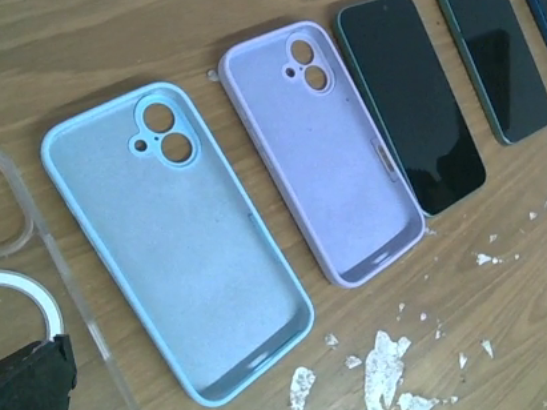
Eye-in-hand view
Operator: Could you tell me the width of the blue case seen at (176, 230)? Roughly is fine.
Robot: Approx. 8 cm.
